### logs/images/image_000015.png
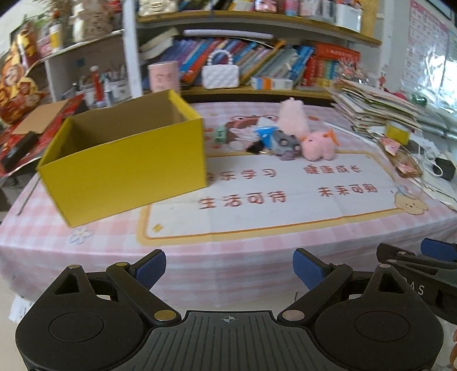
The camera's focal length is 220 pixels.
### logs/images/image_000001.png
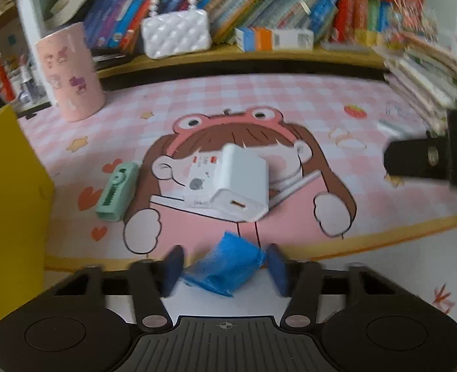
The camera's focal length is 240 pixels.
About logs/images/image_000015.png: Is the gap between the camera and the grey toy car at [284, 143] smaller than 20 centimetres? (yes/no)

no

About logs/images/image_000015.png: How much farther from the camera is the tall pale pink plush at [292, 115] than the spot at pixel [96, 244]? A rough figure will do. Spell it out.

seventeen centimetres

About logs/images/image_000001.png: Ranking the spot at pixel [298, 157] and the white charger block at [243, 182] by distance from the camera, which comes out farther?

the spot at pixel [298, 157]

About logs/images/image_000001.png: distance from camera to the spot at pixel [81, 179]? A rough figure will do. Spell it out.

twenty-five centimetres

